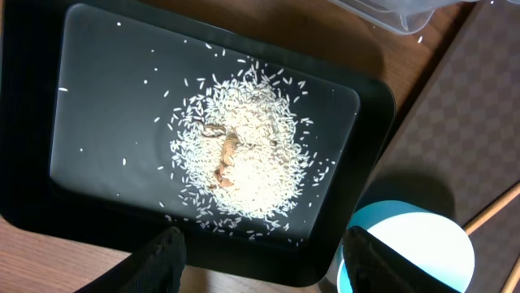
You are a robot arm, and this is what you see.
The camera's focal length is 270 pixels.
[INFO] fingertips to the black tray at [93, 218]: 8 in.
